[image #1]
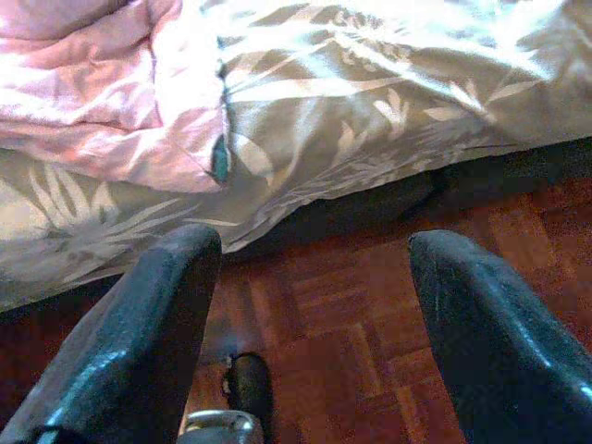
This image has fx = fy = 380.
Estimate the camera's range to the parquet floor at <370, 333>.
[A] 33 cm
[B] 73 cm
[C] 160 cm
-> B
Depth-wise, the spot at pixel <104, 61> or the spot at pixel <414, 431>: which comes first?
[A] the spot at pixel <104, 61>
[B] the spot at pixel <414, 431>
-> A
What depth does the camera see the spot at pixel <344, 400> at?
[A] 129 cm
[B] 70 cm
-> B
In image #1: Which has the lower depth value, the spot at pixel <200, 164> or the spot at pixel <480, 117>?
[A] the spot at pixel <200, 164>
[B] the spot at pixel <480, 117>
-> A
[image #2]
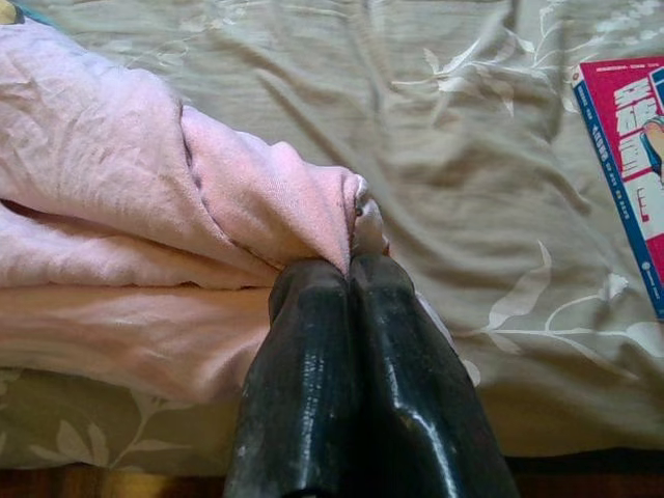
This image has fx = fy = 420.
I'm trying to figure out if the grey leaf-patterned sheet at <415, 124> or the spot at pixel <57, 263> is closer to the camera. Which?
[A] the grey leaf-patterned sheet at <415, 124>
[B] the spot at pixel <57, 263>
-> B
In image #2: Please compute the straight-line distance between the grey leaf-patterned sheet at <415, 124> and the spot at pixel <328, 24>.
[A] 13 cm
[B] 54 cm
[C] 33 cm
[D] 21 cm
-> A
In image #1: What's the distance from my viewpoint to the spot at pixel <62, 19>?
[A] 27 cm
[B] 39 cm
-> A
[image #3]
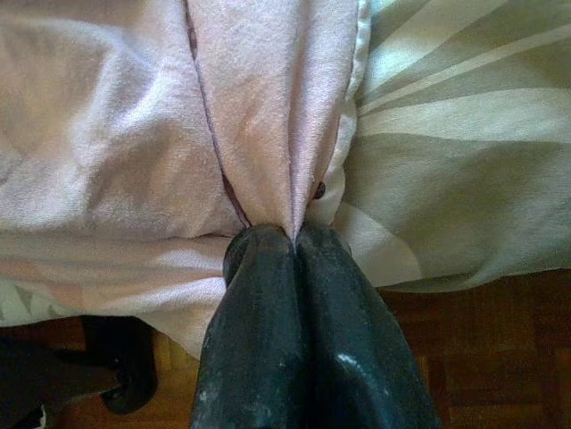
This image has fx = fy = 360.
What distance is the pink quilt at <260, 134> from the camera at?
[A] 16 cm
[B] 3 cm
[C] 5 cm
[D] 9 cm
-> D
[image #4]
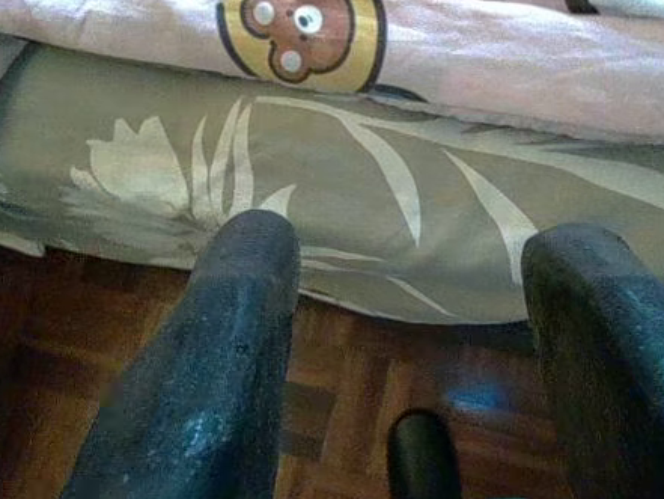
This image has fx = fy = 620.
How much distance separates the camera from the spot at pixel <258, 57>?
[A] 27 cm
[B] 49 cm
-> A
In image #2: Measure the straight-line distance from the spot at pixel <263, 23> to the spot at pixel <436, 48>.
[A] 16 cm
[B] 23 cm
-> A
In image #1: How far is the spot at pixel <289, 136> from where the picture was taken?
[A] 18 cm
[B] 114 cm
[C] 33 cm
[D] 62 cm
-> C
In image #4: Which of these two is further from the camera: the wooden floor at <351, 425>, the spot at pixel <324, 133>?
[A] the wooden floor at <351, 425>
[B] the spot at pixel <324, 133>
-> A
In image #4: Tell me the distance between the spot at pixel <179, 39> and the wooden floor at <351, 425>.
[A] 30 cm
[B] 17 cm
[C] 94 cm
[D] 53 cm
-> D
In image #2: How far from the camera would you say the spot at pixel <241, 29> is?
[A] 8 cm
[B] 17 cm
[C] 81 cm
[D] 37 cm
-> D
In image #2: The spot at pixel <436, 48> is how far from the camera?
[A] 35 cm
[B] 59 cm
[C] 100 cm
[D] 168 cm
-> A
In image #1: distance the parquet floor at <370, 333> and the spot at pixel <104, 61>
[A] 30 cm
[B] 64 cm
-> B
